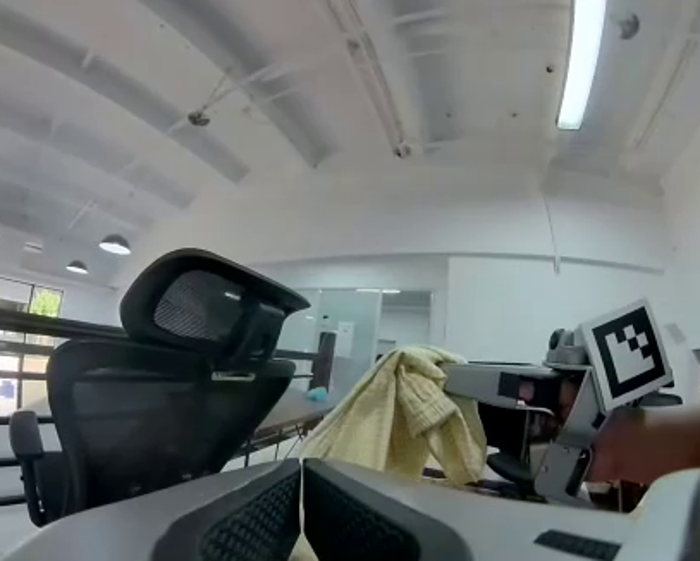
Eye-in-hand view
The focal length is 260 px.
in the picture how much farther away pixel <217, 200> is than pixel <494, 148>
163cm
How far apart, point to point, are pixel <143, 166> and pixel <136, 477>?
448cm
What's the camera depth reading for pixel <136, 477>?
32cm
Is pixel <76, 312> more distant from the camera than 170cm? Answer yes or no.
yes
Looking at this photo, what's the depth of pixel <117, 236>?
320cm
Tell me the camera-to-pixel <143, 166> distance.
316cm
